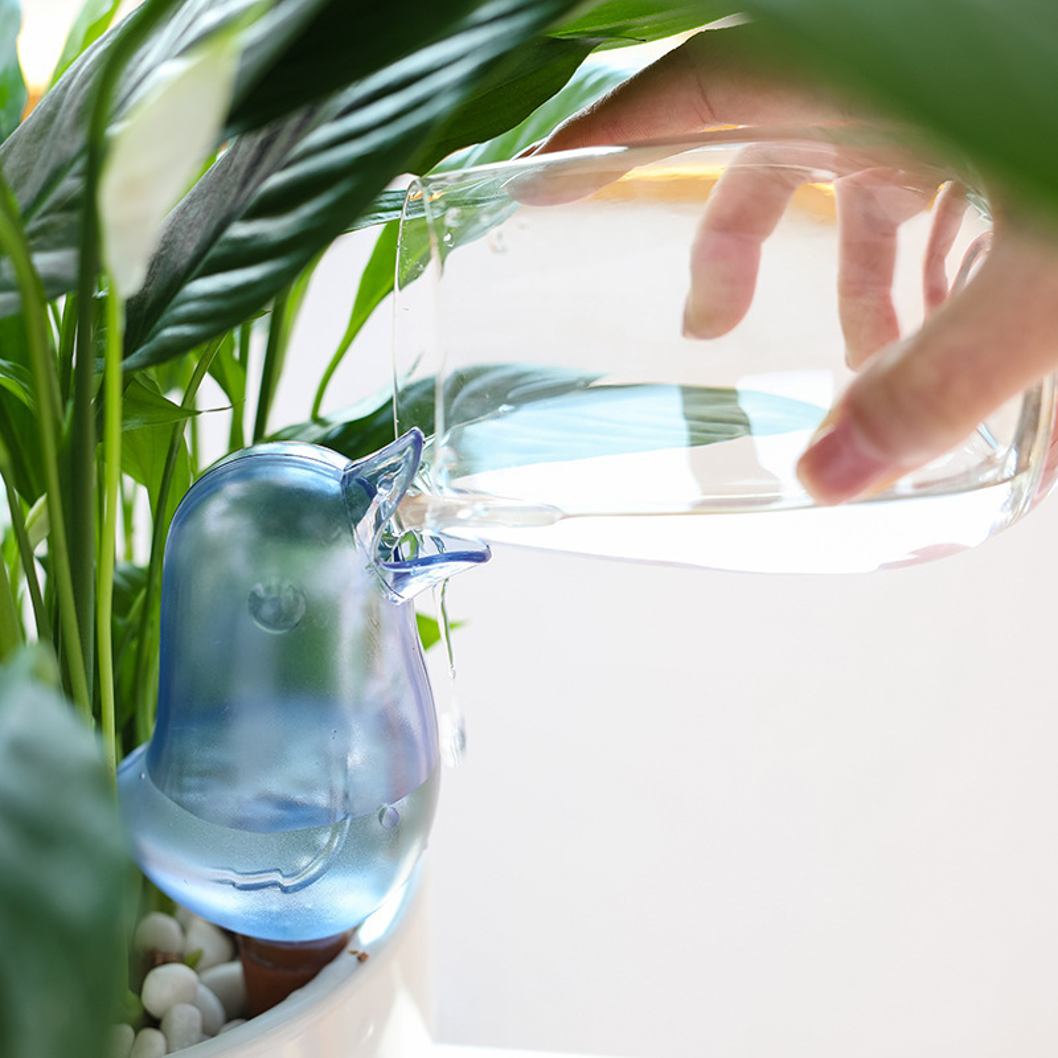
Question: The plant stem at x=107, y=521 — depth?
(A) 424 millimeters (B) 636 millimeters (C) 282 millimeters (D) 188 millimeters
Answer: A

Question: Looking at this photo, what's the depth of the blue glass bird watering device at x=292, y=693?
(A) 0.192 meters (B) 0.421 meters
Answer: B

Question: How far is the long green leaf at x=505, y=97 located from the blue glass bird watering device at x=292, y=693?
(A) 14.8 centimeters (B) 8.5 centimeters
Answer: A

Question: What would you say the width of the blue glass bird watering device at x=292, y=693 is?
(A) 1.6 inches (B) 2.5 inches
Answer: B

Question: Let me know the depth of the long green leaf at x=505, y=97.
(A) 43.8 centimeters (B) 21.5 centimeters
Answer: A

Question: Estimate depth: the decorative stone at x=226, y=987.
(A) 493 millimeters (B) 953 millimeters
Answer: A

